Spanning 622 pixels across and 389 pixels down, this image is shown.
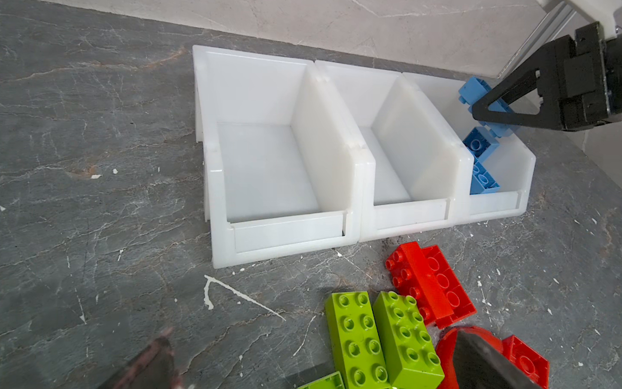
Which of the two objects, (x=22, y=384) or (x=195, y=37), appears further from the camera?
(x=195, y=37)

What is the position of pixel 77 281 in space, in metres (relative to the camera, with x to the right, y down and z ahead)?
(-0.158, 0.055, 0.200)

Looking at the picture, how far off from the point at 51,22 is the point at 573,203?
30.01 inches

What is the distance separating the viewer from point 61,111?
27.6 cm

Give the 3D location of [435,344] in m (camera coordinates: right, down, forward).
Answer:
(0.107, 0.121, 0.245)

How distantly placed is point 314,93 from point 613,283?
0.444m

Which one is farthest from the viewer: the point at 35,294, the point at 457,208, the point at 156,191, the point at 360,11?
the point at 360,11

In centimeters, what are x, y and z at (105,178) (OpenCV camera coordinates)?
(-17.4, -1.3, 24.9)

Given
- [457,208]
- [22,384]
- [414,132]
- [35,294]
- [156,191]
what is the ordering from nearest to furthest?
[22,384] → [35,294] → [156,191] → [457,208] → [414,132]

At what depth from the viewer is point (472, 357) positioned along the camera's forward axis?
84 millimetres

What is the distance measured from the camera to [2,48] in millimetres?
301

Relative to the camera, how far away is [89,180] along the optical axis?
24.3cm

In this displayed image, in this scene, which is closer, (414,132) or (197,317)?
(197,317)

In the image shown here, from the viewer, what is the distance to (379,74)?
13.37 inches

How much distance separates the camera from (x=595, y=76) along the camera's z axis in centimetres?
20.1

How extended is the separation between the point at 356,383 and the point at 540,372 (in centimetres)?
16.7

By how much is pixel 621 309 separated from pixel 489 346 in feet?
1.380

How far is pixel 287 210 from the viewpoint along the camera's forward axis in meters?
0.281

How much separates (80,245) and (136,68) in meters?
0.217

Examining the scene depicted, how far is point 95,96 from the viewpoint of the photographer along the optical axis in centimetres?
29.9

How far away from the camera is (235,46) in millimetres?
433

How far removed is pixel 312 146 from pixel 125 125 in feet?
0.609

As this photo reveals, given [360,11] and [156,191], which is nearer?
[156,191]
